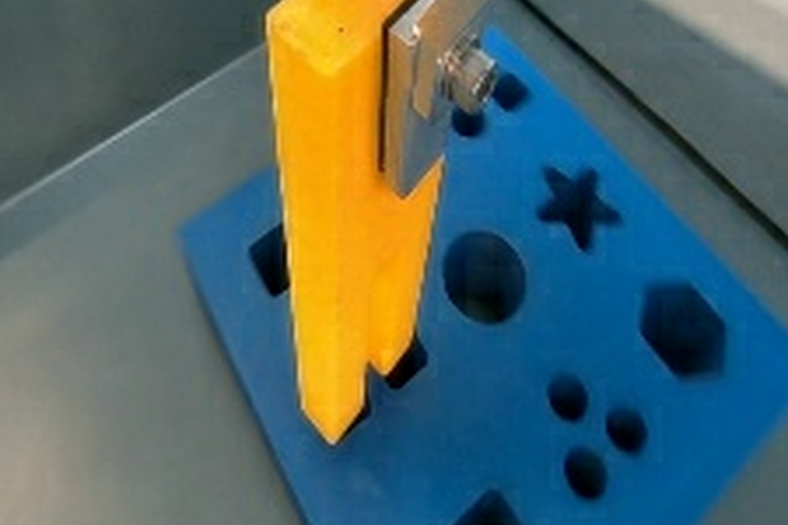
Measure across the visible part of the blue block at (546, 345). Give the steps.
Actual size: about 22.9 cm
Edges: (295, 503), (701, 248)
Size in the image = sqrt((701 - 295)^2 + (503 - 248)^2) = 479 px
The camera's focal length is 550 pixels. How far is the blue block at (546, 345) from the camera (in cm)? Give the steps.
Distance = focal length * actual size / size in the image = 550 * 22.9 / 479 = 26.3 cm
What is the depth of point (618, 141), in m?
0.38
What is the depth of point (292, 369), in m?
0.26
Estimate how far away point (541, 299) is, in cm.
27.3
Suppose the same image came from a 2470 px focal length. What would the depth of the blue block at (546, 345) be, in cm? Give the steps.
Distance = focal length * actual size / size in the image = 2470 * 22.9 / 479 = 118.1 cm
